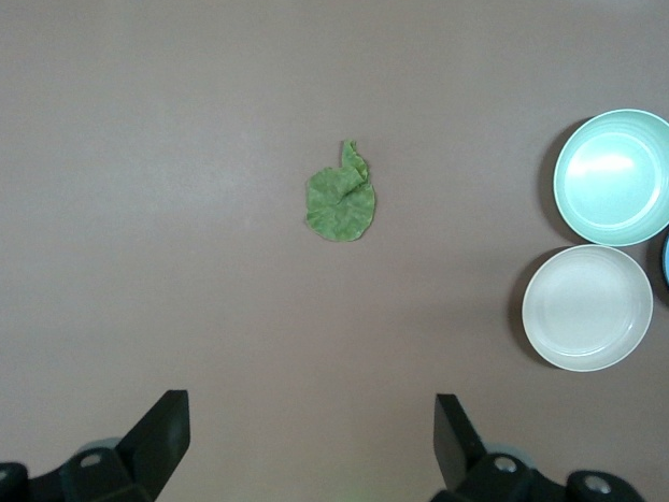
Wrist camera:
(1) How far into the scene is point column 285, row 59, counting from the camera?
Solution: roughly 61.6cm
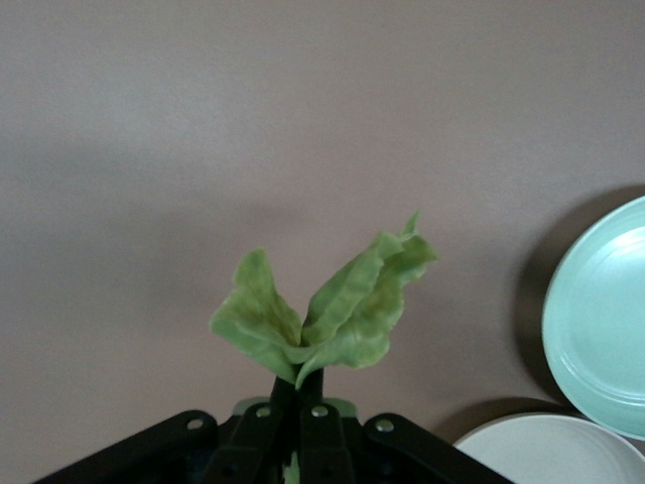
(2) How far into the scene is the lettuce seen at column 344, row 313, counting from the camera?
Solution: roughly 13.9cm
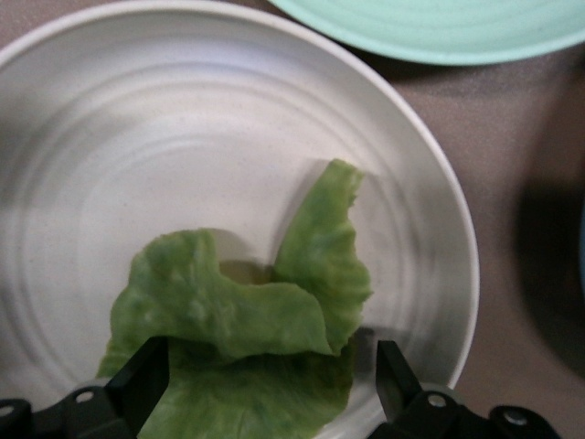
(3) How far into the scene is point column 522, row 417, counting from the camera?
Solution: roughly 9.4cm
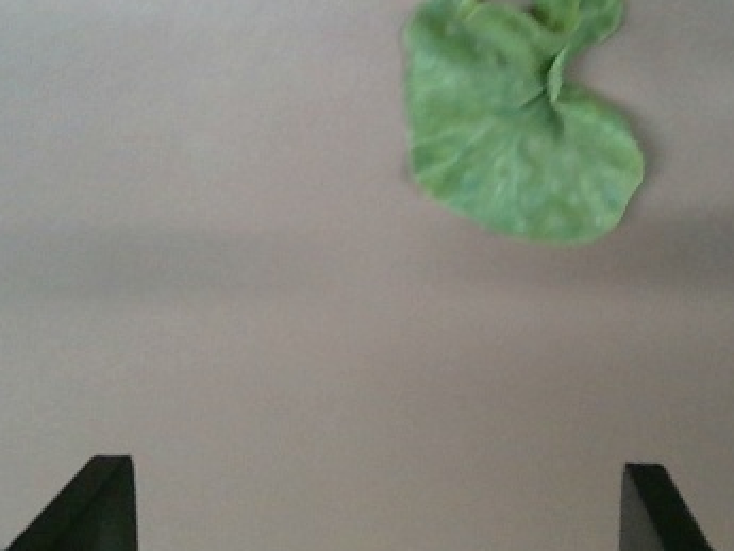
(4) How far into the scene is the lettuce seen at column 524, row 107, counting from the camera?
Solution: roughly 31.6cm
